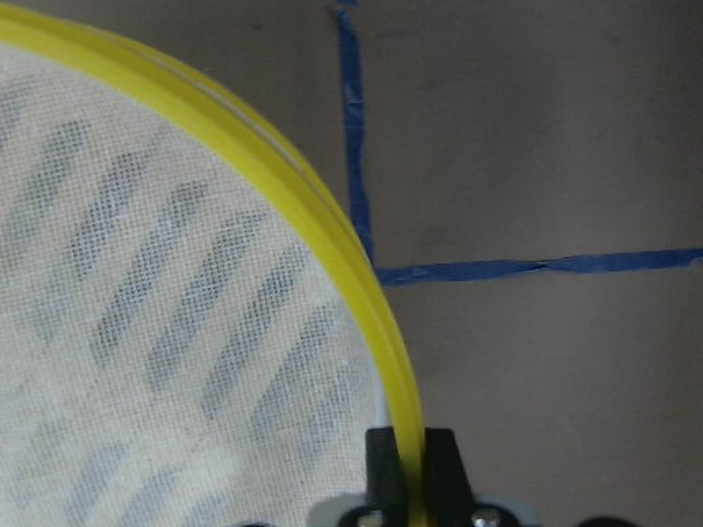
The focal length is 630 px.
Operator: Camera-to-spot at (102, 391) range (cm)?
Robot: approximately 17 centimetres
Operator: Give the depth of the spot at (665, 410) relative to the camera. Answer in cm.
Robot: approximately 35 centimetres
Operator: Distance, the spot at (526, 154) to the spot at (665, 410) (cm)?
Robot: approximately 16 centimetres
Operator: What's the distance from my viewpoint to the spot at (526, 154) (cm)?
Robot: approximately 31 centimetres
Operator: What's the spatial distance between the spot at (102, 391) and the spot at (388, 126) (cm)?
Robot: approximately 19 centimetres
